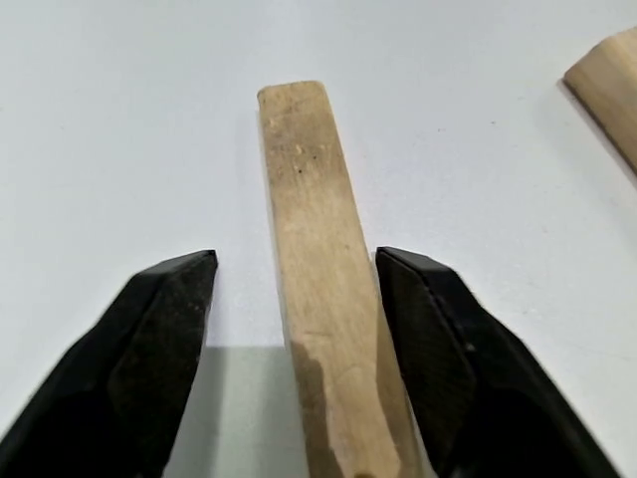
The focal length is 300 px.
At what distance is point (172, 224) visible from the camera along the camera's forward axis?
0.105 m

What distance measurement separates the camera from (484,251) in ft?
0.320

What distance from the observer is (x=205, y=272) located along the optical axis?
0.287ft

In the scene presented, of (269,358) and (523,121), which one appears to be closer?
(269,358)

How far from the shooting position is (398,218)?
104 millimetres

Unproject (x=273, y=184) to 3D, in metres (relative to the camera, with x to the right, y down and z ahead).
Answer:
(-0.012, -0.020, 0.095)

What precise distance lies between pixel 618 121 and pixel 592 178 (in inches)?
0.96

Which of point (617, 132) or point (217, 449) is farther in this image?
point (617, 132)

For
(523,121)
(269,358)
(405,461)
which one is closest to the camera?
(405,461)

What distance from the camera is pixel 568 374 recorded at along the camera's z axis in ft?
0.268

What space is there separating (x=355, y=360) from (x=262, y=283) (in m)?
0.039

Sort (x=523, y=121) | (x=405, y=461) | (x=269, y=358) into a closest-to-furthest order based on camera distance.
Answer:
(x=405, y=461), (x=269, y=358), (x=523, y=121)

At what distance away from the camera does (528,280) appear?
9.3 cm

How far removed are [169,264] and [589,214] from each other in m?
0.134

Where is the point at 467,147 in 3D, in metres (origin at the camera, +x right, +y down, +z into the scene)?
(0.059, -0.038, 0.114)

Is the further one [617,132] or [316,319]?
[617,132]

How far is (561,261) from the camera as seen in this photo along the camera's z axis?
0.095 metres

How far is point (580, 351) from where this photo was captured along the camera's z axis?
0.084 m

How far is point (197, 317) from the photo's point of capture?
0.082 metres

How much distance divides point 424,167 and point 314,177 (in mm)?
44

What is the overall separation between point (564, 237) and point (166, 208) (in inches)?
5.31

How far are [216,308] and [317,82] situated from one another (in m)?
0.086

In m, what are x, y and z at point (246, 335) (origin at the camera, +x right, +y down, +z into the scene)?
(-0.019, 0.026, 0.090)
